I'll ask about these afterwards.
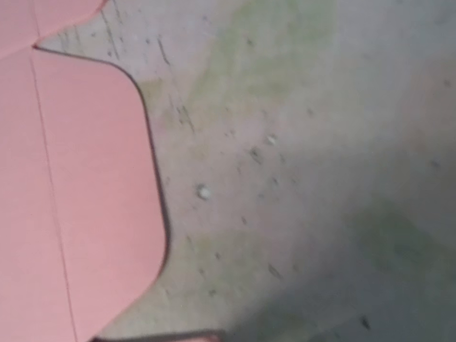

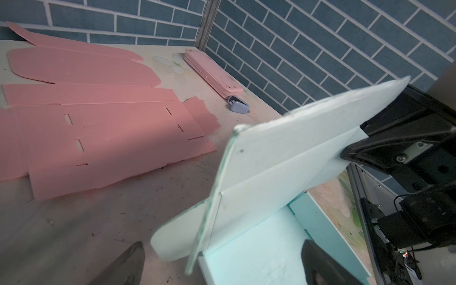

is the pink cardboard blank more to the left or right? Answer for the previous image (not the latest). left
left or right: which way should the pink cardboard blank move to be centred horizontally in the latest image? right
